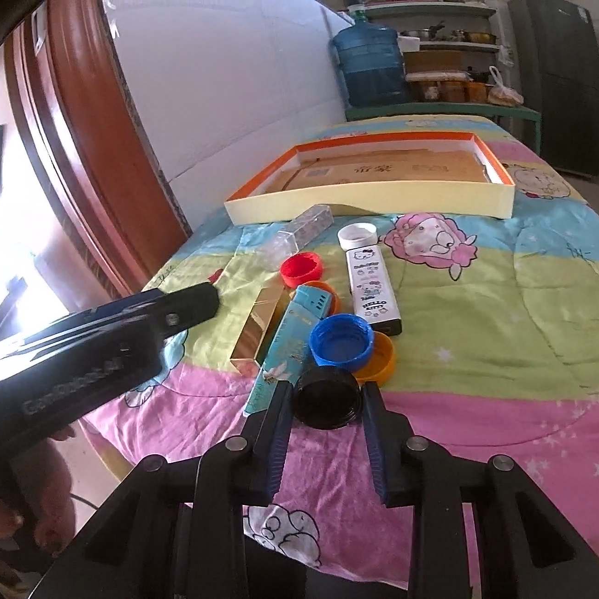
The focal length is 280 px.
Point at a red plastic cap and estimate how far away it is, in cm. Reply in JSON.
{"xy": [302, 269], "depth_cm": 21.7}
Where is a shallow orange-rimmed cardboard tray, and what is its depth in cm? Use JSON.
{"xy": [427, 152], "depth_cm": 36.5}
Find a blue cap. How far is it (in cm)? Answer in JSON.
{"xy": [340, 340], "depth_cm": 14.2}
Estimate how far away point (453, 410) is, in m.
0.118
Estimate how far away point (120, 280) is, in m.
0.315
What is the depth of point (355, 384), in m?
0.114
